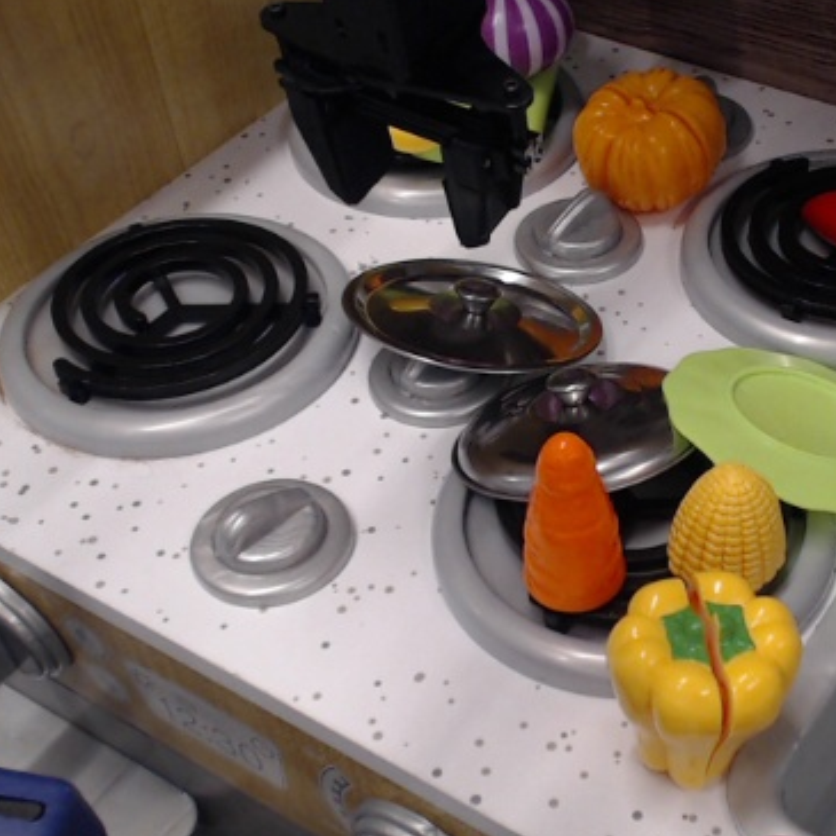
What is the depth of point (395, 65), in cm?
42.5
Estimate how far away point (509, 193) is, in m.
0.477
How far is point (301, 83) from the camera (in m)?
0.455
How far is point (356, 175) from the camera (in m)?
0.491
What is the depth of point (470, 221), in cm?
46.1
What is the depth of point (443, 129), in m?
0.447
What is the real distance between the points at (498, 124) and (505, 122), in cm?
0.4
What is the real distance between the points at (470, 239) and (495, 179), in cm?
2.9
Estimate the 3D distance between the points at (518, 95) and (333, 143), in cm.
8.3
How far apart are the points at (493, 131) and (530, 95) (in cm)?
2.0
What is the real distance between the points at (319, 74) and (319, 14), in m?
0.019
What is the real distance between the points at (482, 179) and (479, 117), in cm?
1.9
